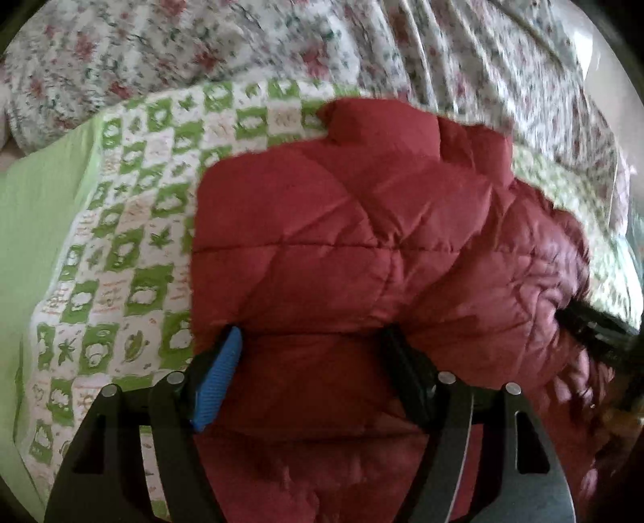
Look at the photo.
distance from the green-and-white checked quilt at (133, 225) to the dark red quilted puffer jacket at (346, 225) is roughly 21.3 cm
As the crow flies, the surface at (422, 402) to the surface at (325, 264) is 6.8 cm.
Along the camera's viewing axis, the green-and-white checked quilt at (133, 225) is 20.0 cm out.
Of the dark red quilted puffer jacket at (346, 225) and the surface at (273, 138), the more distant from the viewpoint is the surface at (273, 138).
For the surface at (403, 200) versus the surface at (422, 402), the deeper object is the surface at (403, 200).
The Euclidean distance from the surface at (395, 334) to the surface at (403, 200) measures 6.6 cm.
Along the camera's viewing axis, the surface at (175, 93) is 22.9 cm out.
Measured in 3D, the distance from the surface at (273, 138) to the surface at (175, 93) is 15.4 cm.
